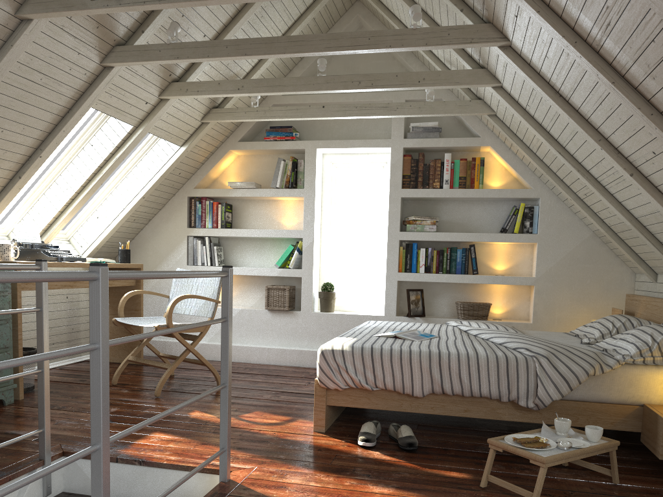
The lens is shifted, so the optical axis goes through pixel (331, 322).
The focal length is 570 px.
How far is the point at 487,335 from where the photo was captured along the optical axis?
10.3ft

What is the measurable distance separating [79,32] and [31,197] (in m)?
1.48

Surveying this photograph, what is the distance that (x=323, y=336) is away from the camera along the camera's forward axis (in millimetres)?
4709

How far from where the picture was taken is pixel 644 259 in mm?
3646

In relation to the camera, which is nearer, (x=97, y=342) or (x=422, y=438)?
(x=97, y=342)

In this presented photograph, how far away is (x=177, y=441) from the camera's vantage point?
2.65m

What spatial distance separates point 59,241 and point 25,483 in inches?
150

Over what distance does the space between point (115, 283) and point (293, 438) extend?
223cm

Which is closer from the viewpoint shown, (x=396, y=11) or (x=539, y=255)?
(x=396, y=11)

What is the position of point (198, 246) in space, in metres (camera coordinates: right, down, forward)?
(-1.14, -0.66, 4.90)

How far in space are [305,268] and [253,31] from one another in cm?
177

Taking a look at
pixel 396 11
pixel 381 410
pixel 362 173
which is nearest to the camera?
pixel 381 410

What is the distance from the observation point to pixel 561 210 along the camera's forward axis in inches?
166

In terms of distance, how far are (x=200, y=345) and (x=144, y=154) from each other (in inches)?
63.1

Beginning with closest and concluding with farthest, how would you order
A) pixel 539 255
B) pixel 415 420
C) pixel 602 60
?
pixel 602 60 → pixel 415 420 → pixel 539 255

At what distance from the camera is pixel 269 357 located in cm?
475

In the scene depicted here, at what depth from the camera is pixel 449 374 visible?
2.65m

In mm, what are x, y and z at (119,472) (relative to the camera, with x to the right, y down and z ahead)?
(-903, 638, 2426)

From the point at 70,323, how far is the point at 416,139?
10.1ft

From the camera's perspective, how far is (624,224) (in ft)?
11.1

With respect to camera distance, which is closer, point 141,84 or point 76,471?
point 76,471

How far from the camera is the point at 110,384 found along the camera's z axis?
3797 millimetres

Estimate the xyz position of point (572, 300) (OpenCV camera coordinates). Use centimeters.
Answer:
(180, -16, 425)
